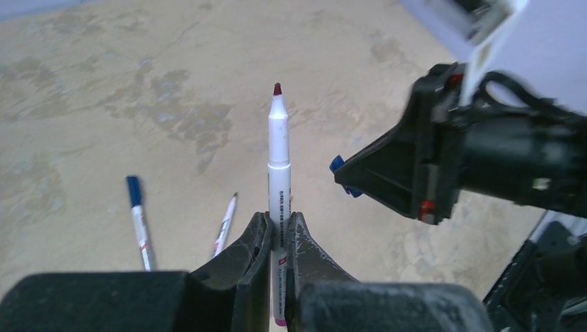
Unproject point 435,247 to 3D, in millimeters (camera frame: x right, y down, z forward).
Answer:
(196, 112, 422)

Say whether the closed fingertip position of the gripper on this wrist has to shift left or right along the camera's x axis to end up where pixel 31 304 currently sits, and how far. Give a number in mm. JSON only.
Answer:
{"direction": "left", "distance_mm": 20}

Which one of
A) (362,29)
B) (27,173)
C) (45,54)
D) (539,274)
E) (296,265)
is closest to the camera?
(296,265)

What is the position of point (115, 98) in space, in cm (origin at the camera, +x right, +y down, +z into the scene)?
(-24.7, -9.6, 40.0)

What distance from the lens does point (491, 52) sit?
0.154 metres

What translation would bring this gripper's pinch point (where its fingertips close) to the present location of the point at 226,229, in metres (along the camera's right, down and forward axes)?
(-0.078, 0.049, 0.211)

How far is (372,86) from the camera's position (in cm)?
52.7

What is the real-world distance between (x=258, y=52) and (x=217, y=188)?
0.250 meters

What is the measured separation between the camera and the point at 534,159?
0.160 m

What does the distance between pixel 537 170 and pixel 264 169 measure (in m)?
0.305

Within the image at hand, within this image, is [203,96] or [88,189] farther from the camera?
[203,96]

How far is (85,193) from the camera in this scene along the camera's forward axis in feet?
1.120

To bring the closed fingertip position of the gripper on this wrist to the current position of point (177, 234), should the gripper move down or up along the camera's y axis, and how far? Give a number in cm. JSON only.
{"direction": "down", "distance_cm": 5.3}

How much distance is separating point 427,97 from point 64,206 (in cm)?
38.1

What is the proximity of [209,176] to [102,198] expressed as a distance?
0.405 ft

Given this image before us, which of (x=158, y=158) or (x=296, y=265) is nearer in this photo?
(x=296, y=265)

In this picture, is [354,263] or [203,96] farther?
[203,96]

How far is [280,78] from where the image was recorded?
0.484m

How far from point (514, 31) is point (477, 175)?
0.550 meters

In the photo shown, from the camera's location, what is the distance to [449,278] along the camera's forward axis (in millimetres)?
407

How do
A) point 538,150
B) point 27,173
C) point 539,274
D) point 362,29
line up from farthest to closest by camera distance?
point 362,29, point 539,274, point 27,173, point 538,150

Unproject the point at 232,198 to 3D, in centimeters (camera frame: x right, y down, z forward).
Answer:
(-8.3, 3.8, 37.9)

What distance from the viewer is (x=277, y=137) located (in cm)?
11.7

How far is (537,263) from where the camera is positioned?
43.8 cm

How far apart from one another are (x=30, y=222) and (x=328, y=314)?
0.408m

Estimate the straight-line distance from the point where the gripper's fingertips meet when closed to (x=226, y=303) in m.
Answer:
0.104

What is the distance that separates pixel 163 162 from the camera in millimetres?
379
